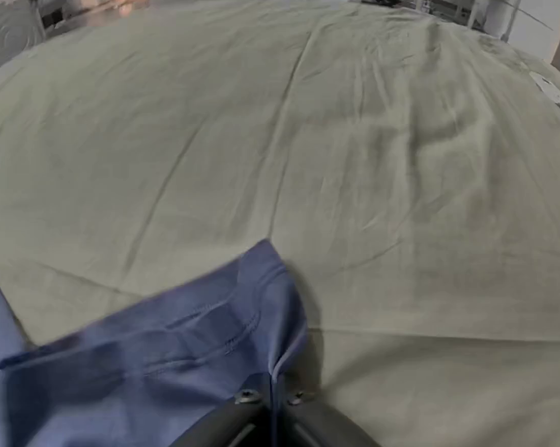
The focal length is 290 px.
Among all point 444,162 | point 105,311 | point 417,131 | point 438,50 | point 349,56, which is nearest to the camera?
point 105,311

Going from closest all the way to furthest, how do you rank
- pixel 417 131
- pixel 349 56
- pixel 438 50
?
1. pixel 417 131
2. pixel 349 56
3. pixel 438 50

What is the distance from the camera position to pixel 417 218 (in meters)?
0.157

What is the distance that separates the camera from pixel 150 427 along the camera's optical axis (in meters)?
0.095

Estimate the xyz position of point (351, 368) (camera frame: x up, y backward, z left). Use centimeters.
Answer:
(-6.1, -11.0, -3.1)

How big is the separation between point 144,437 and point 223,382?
0.151 feet

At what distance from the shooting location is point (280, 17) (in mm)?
417

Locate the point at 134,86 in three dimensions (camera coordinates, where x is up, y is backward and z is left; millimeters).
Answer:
(155, -270, 157)

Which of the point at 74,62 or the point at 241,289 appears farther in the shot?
the point at 74,62

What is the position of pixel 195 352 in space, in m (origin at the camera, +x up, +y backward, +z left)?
(-0.056, -0.113, 0.037)

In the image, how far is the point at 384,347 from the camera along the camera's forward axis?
0.378 ft

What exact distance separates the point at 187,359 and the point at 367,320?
0.274 ft

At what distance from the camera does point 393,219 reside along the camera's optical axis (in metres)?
0.157

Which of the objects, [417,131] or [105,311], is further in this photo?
[417,131]

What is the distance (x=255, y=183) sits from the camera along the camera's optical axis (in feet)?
0.569

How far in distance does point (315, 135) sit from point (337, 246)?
0.093 meters

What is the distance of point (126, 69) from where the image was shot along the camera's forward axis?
30.6 cm

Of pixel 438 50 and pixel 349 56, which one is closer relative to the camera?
pixel 349 56

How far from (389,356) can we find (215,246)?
10.1 centimetres

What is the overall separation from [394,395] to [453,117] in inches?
9.45

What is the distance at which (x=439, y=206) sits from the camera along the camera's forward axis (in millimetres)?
162

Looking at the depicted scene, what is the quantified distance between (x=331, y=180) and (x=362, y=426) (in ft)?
0.441

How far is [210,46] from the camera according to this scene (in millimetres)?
328
